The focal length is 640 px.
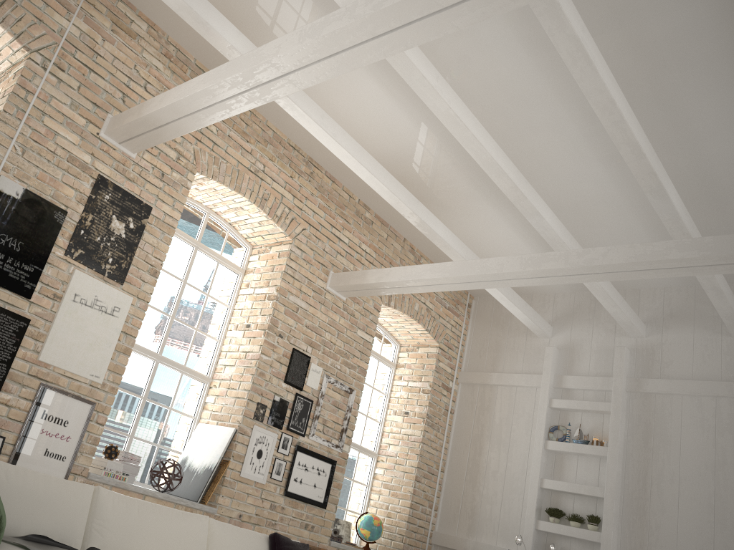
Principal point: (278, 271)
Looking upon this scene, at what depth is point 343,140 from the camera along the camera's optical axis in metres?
5.82

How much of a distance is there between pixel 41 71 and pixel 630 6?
14.6ft

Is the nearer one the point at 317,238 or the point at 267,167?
the point at 267,167

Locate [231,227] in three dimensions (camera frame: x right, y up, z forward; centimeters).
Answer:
(-54, 51, 732)

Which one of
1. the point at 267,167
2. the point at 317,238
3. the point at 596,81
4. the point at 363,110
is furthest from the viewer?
the point at 317,238

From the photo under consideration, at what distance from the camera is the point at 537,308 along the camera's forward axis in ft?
29.6

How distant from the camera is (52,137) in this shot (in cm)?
517

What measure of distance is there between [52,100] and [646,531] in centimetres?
746

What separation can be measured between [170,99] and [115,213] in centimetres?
121

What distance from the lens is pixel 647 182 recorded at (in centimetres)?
514

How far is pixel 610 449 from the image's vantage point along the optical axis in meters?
7.45

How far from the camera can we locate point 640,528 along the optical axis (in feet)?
23.1

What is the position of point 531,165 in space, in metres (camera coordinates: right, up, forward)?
(2.55, 1.07, 6.45)

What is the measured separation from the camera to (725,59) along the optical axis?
469 centimetres

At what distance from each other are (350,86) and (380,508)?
554cm

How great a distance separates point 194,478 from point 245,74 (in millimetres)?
3855

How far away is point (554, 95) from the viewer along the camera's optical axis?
5.48 m

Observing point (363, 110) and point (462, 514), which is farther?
point (462, 514)

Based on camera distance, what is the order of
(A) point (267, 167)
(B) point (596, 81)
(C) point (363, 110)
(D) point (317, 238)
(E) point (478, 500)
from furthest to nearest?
1. (E) point (478, 500)
2. (D) point (317, 238)
3. (A) point (267, 167)
4. (C) point (363, 110)
5. (B) point (596, 81)

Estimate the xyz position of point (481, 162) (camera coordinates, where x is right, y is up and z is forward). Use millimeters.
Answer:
(1731, 937, 5465)

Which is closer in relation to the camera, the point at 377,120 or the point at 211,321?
the point at 377,120

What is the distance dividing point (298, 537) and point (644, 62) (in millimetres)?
5471

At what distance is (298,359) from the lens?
274 inches
